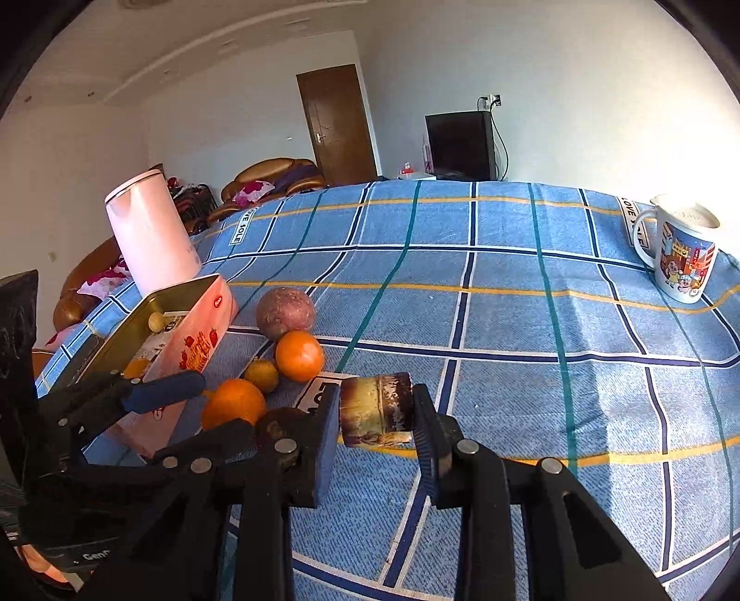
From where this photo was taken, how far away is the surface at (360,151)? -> Around 3843 mm.
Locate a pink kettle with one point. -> (151,236)
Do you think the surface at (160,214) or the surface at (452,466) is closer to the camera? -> The nearer one is the surface at (452,466).
